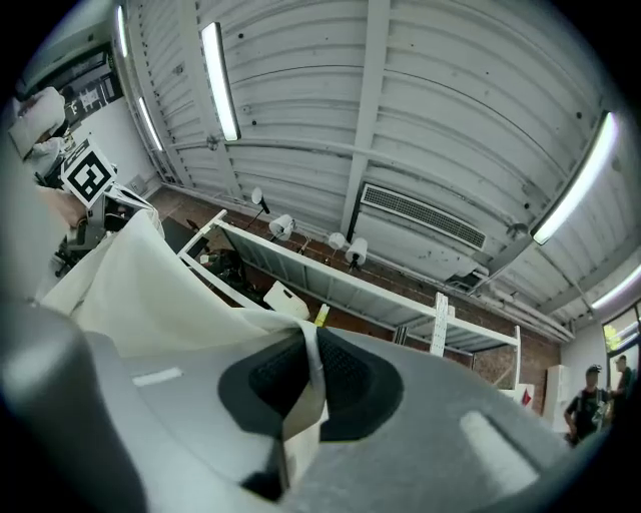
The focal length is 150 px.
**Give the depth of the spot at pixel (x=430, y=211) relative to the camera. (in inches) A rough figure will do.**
43 in

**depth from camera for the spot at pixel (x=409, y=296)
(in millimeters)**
1496 mm

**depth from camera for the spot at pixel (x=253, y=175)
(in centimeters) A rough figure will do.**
198 cm

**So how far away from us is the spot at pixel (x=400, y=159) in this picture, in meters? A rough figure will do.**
0.92 m

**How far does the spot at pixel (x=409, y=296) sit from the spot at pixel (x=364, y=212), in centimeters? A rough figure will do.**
104 cm

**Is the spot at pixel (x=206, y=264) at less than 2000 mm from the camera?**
yes

